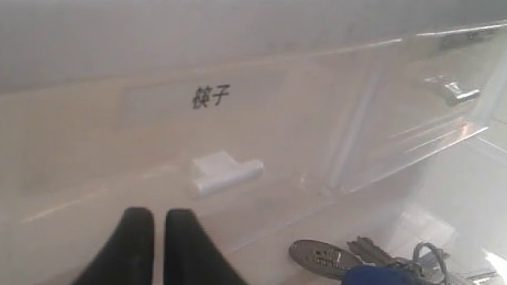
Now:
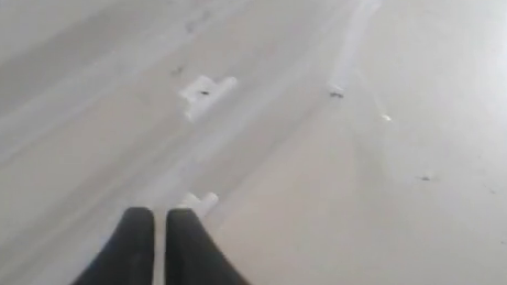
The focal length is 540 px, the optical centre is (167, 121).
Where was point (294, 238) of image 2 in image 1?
out of view
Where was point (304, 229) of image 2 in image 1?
out of view
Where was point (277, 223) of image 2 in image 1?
out of view
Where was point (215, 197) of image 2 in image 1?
out of view
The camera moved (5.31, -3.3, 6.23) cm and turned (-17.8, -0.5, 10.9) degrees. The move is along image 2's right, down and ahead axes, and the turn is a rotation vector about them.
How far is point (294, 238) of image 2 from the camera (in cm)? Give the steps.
Match in image 1: out of view, so can't triangulate
Depth ≈ 27.6 cm
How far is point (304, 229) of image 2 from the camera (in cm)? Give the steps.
Match in image 1: out of view, so can't triangulate
Depth ≈ 27.9 cm
